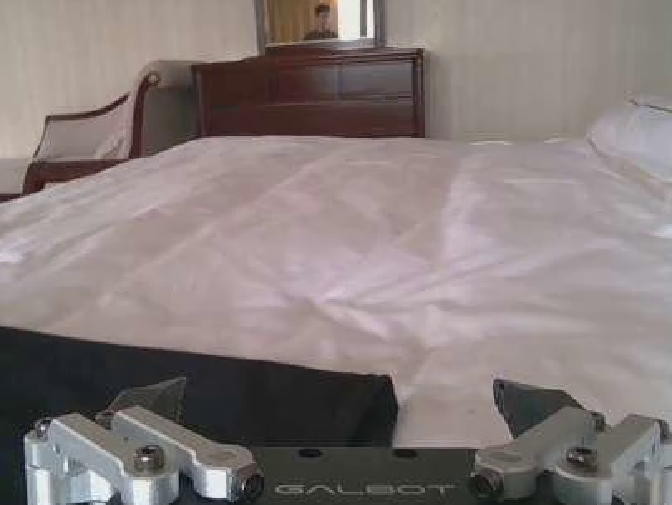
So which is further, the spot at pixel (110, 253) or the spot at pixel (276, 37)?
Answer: The spot at pixel (276, 37)
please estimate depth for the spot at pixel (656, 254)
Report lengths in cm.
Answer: 59.8 centimetres
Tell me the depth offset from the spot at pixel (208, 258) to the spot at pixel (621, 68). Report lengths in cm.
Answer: 268.6 centimetres
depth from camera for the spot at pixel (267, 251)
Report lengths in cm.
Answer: 65.8 centimetres
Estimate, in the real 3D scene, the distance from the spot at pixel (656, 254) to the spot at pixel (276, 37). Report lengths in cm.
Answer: 326.3 centimetres
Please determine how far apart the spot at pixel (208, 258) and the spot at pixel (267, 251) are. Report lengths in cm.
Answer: 6.0 centimetres
